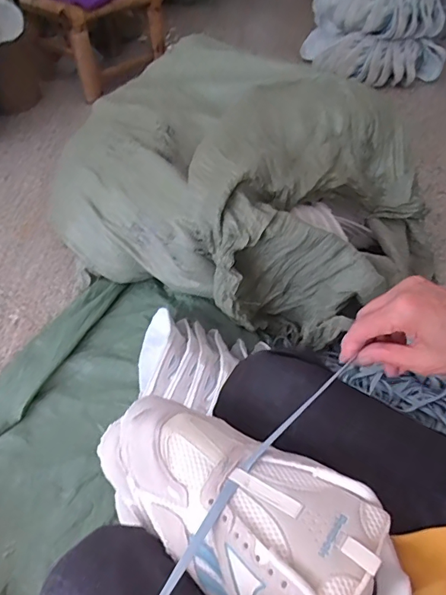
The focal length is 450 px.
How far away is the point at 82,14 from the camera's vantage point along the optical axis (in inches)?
55.03

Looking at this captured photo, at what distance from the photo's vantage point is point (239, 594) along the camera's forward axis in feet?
0.975

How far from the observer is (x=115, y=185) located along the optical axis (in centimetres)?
91.3

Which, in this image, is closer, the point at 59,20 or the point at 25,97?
the point at 59,20

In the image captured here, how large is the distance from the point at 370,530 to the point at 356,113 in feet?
2.966

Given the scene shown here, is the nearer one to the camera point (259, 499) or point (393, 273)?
point (259, 499)

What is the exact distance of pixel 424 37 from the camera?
181.0 centimetres

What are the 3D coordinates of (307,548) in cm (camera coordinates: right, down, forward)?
(5.4, 16.1, 28.7)

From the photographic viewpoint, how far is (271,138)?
35.02 inches

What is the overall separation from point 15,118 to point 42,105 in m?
0.127

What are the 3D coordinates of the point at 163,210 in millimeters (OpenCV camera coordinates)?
(-110, -160, 832)

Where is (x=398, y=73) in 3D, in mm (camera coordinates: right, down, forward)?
(722, -921, 1844)

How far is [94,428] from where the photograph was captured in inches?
32.64

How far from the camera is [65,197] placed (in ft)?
3.239

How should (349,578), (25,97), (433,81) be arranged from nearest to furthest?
(349,578), (25,97), (433,81)

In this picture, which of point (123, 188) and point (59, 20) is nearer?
point (123, 188)

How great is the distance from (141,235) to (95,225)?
11.5 cm

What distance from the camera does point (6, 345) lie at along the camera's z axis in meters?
0.959

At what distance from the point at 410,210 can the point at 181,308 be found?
22.96 inches

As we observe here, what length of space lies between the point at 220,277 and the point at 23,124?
1.107 meters

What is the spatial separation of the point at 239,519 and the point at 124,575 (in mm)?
90

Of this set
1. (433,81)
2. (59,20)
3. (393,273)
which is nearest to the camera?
(393,273)

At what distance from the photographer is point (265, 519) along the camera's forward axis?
30.6cm
